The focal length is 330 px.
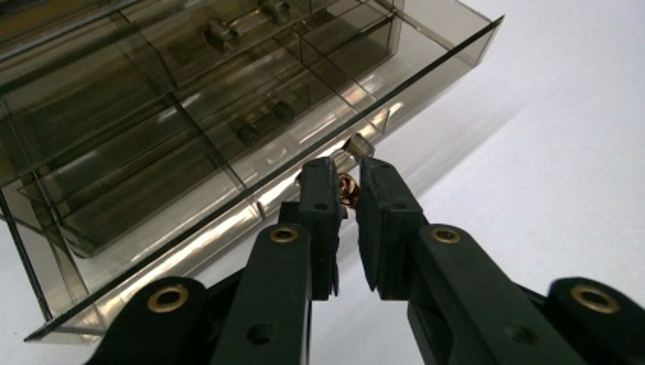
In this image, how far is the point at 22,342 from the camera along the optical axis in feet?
0.512

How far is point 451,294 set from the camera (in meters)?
0.058

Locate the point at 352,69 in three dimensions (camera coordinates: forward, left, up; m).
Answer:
(0.233, -0.021, 0.080)

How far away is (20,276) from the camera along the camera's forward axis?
0.565 ft

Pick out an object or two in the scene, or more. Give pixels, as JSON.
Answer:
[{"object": "smoky box", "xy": [189, 114]}]

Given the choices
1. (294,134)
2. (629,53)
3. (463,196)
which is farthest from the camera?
(629,53)

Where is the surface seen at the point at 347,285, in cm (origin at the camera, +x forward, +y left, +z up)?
(16.6, -1.2, -5.1)

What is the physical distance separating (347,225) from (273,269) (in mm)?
119

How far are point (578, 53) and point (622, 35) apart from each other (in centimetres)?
4.5

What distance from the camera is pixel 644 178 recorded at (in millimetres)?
191

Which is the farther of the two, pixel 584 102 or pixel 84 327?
pixel 584 102

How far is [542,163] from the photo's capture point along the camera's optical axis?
7.80 inches

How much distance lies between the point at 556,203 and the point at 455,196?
0.183 ft

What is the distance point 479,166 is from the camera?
0.199 m

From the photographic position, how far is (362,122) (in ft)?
0.458

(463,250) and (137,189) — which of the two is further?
(137,189)

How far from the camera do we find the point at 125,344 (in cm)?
5.1

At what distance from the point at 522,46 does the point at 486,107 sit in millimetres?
75
